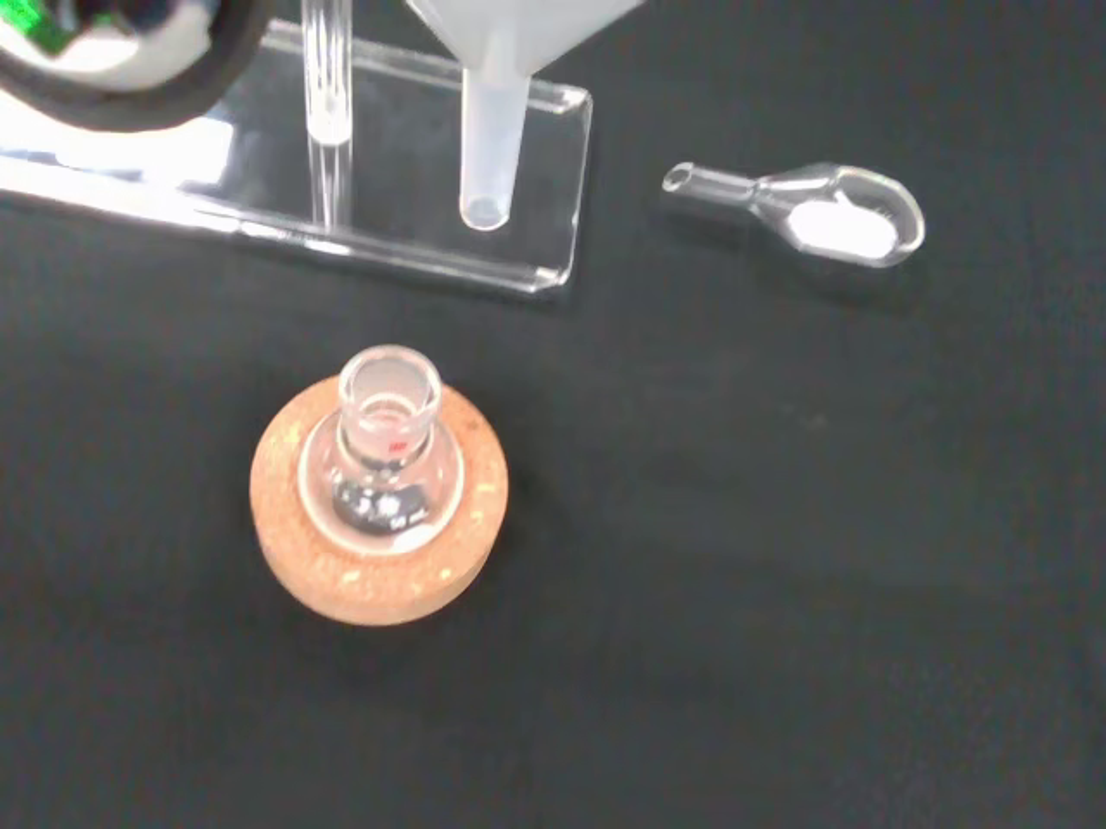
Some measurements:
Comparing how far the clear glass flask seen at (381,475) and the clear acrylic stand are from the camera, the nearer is the clear glass flask.
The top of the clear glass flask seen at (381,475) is 8.7 centimeters above the tabletop.
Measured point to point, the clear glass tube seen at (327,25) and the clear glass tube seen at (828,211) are 20.7 centimeters apart.
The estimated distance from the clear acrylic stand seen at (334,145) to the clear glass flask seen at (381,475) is 16.7 centimeters.
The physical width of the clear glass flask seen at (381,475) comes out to 4.6 centimeters.
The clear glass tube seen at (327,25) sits 35.2 centimeters from the camera.
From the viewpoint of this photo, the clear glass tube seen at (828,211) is 43.0 centimeters away.
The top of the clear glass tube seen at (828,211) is 1.6 centimeters above the tabletop.
